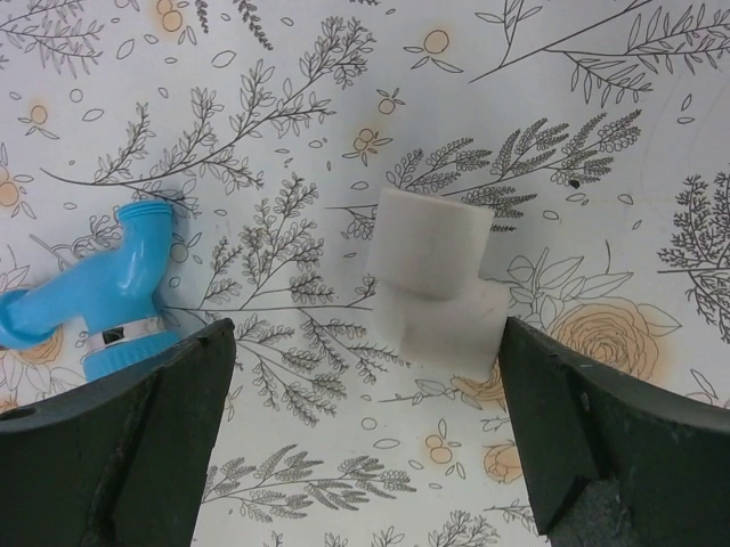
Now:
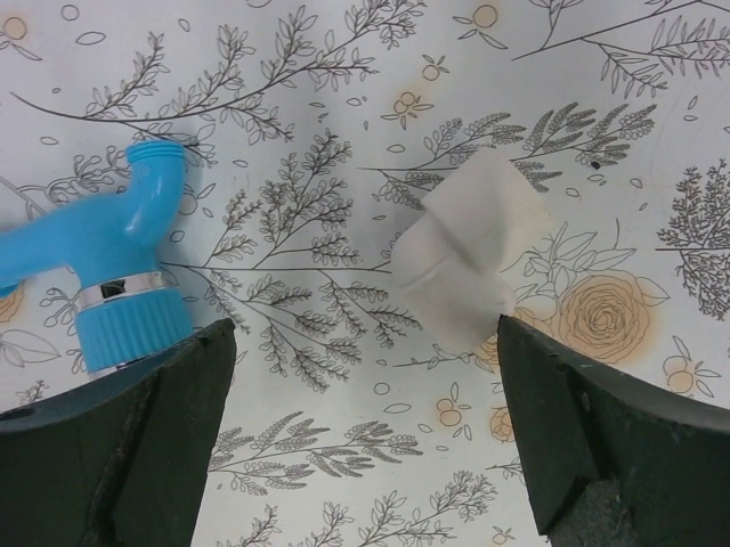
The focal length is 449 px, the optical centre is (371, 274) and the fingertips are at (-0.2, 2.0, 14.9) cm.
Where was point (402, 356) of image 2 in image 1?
[385, 391]
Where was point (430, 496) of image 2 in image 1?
[428, 534]
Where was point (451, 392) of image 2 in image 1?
[439, 429]
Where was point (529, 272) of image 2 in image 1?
[511, 304]
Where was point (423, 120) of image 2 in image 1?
[384, 154]
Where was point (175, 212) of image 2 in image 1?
[165, 262]
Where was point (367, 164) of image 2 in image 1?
[334, 203]
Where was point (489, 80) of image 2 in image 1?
[447, 106]
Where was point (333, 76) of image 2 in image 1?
[294, 122]
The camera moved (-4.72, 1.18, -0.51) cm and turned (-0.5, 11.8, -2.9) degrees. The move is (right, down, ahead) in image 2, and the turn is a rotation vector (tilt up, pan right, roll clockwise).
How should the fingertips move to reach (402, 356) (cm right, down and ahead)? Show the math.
Same point in image 1: (385, 391)
Lens distortion: small
With the camera's turn undone = (385, 391) rotated by (0.5, -11.8, 2.9) degrees = (286, 387)
Parallax in x = 286 - 402 = -116 px
Pixels from centre = 286 - 371 = -85 px
Depth = (focal length * move right - pixels from centre * move ahead) / parallax = (449 * (-4.72) - (-85) * (-0.51)) / (-116) = (-2119.28 - 43.35) / (-116) = -2162.63 / (-116) = 18.6 cm
Right of the camera = (x - centre x) * depth / focal length = (402 - 371) * 18.6 / 449 = 1.3 cm
Down from the camera = (y - centre y) * depth / focal length = (356 - 274) * 18.6 / 449 = 3.4 cm
From the fingertips = (right, down, depth) - fingertips = (1.3, 3.4, 18.6) - (-0.2, 2.0, 14.9) = (1.5, 1.4, 3.7) cm
Between the fingers? no
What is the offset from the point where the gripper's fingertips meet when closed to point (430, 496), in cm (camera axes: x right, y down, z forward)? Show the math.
Same point in image 1: (428, 534)
Lens distortion: small
With the camera's turn undone = (428, 534) rotated by (0.5, -11.8, 2.9) degrees = (322, 529)
Parallax in x = 322 - 430 = -108 px
Pixels from centre = 322 - 371 = -49 px
Depth = (focal length * move right - pixels from centre * move ahead) / parallax = (449 * (-4.72) - (-49) * (-0.51)) / (-108) = (-2119.28 - 24.99) / (-108) = -2144.27 / (-108) = 19.9 cm
Right of the camera = (x - centre x) * depth / focal length = (430 - 371) * 19.9 / 449 = 2.6 cm
Down from the camera = (y - centre y) * depth / focal length = (496 - 274) * 19.9 / 449 = 9.8 cm
From the fingertips = (right, down, depth) - fingertips = (2.6, 9.8, 19.9) - (-0.2, 2.0, 14.9) = (2.8, 7.8, 5.0) cm
Between the fingers? no
